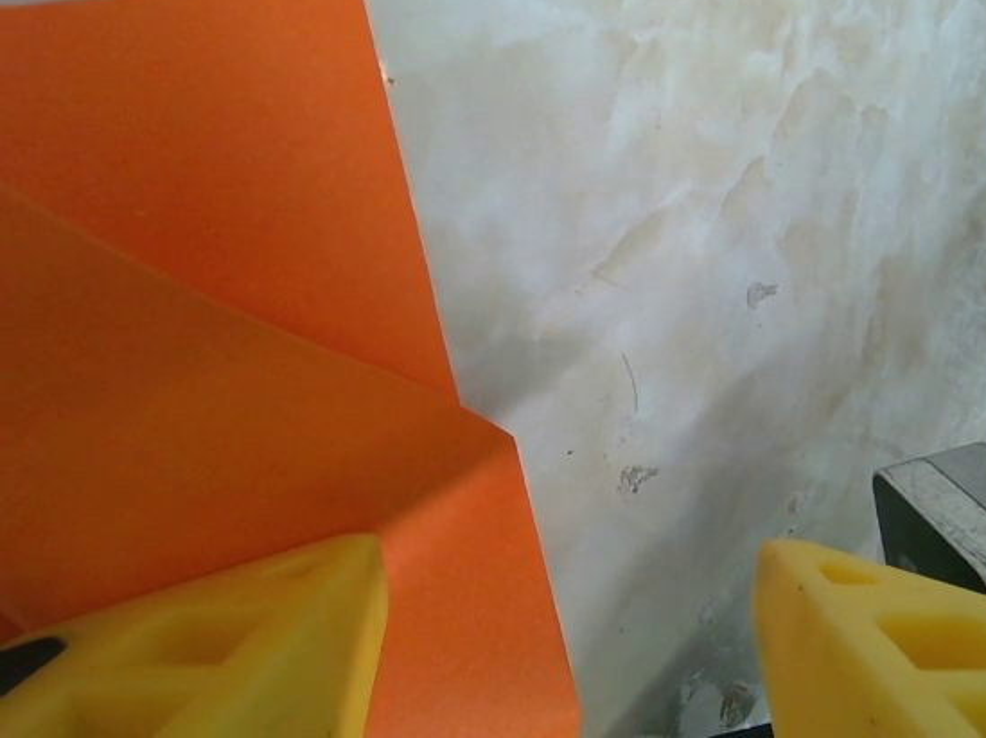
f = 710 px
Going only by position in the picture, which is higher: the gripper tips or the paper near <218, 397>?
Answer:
the paper near <218, 397>
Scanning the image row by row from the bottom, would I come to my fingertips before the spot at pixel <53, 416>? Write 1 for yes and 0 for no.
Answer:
1
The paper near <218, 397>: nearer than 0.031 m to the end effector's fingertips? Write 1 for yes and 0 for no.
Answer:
0
